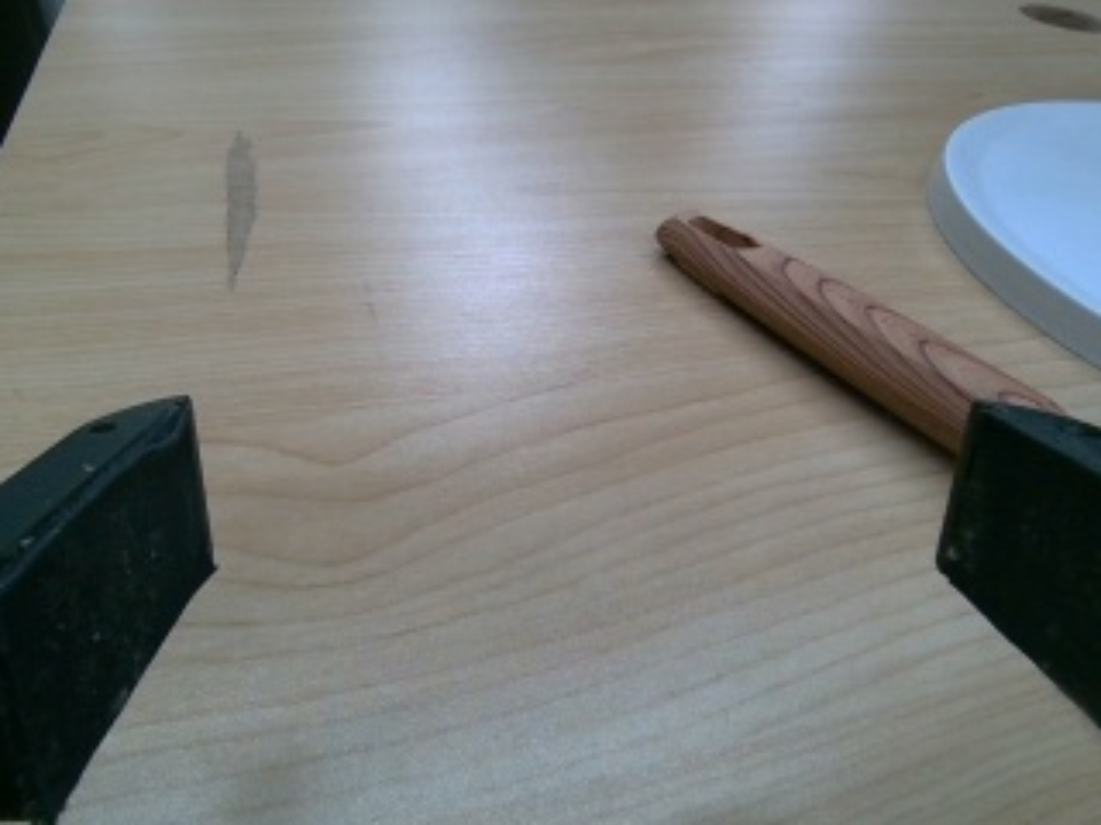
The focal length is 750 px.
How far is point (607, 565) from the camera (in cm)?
14.4
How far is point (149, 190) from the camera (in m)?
0.229
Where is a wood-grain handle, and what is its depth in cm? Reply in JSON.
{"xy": [892, 359], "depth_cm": 17.3}
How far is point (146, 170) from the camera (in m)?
0.238
